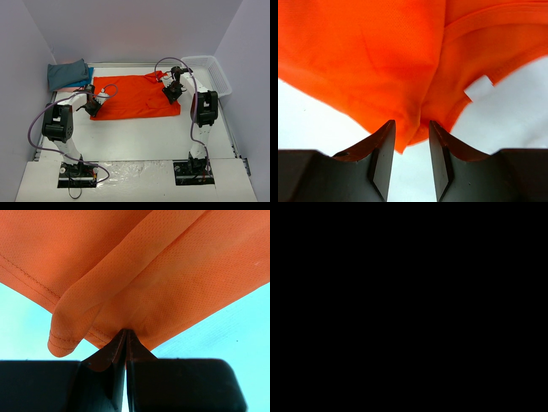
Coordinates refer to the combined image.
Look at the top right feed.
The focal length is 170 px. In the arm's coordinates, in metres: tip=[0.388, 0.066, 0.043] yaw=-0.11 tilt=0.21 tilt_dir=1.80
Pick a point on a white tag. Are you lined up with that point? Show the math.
White tag: at (478, 88)
Spot straight below the gripper: (413, 103)
Gap right in the picture: about 0.065 m
Gap up in the picture: about 0.015 m
Picture right, in the arm's axes = (cos(yaw), sin(yaw)) = (cos(-0.11), sin(-0.11)) = (0.994, -0.110)
Picture up, in the arm's axes = (-sin(yaw), cos(yaw)) = (0.110, 0.994)
Move = gap right * picture right + gap up * picture up = 0.065 * (0.994, -0.110) + 0.015 * (0.110, 0.994) = (0.066, 0.008) m
Goal = tip + move = (0.388, 0.066) + (0.066, 0.008) = (0.454, 0.074) m
Distance to move = sqrt(0.066^2 + 0.008^2) = 0.066 m
Lined up (within 0.02 m)? 0.066 >= 0.02, so no
